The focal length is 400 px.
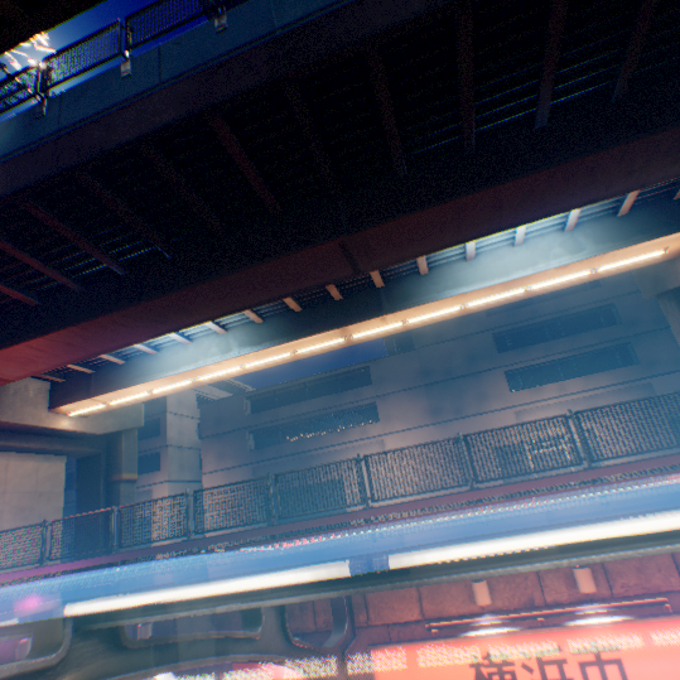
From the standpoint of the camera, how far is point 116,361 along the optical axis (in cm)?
1853

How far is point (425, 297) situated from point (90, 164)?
10.9m

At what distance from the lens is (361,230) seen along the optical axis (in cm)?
1074

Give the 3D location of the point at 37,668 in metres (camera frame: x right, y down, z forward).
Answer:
(-1.94, 2.10, 2.51)

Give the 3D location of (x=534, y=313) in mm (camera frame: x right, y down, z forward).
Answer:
(14389, -1863, 29667)

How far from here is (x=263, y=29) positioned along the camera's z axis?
8903mm

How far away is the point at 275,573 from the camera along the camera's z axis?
240 cm

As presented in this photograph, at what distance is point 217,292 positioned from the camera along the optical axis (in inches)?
484

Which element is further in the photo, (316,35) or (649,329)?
(649,329)

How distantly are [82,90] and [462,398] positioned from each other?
1038 inches

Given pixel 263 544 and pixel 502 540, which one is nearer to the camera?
pixel 502 540

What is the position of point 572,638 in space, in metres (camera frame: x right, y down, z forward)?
(4.26, 5.50, 6.98)

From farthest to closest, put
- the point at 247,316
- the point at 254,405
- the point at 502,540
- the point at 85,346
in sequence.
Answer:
the point at 254,405
the point at 247,316
the point at 85,346
the point at 502,540

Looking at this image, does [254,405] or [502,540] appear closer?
[502,540]

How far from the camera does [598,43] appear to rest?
29.3ft

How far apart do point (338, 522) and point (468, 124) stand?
987 centimetres

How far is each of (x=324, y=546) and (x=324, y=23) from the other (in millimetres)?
9619

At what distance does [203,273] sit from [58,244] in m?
4.16

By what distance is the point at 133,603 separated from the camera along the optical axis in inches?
102

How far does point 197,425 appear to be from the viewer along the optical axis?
39.7 meters

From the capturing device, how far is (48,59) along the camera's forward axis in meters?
10.9

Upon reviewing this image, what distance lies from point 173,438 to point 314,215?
101 feet

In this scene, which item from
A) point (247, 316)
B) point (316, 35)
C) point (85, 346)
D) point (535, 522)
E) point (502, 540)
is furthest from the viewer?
point (247, 316)
